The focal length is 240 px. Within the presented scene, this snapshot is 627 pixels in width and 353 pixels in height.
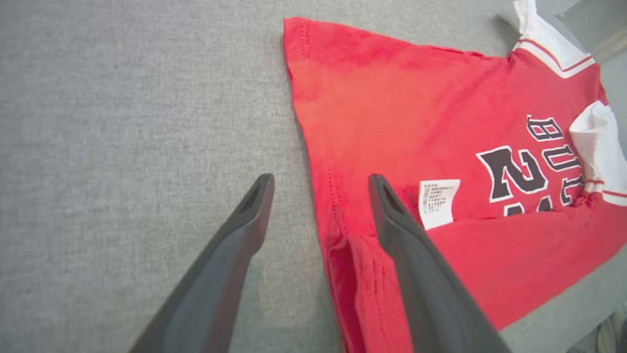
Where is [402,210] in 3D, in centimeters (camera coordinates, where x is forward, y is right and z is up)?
(8.4, 3.2, -1.5)

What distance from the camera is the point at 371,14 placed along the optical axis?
214mm

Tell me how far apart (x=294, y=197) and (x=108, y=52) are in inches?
5.51

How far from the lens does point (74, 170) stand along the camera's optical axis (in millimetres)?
114

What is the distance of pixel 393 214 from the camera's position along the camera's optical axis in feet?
0.27

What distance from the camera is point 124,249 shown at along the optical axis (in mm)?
111

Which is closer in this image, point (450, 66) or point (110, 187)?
point (110, 187)

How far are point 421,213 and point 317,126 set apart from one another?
85 millimetres

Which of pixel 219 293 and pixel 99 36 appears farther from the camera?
pixel 99 36

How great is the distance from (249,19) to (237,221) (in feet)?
0.52

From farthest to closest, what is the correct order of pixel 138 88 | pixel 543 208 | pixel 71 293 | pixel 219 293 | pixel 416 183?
pixel 543 208, pixel 416 183, pixel 138 88, pixel 71 293, pixel 219 293

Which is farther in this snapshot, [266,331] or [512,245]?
[512,245]

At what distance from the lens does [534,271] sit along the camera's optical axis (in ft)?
0.59

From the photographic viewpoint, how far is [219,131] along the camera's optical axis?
0.458ft

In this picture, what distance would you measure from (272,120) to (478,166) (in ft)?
0.54

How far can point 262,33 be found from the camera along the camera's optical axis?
172mm

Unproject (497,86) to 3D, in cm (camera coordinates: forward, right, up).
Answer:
(22.7, 18.0, 8.1)

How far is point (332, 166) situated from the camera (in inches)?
5.87

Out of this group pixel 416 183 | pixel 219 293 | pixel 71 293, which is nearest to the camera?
pixel 219 293

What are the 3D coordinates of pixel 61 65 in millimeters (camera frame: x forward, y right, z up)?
(126, -141, 58)

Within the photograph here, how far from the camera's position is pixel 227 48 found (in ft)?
0.52

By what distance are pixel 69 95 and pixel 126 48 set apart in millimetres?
41

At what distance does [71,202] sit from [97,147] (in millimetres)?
29
